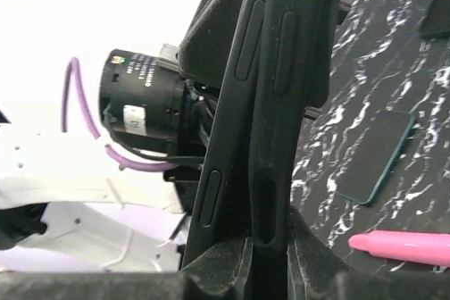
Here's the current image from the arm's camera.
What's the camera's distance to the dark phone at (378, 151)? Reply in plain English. I'd say 51.5cm.
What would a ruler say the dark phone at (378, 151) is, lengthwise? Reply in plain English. Around 15.1cm, longest side.
